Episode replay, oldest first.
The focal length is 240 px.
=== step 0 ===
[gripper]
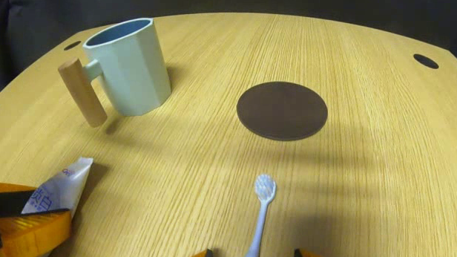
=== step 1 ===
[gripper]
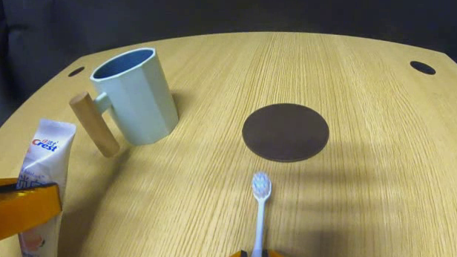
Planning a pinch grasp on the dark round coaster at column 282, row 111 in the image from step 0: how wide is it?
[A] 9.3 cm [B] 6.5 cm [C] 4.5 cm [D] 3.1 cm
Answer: [A] 9.3 cm
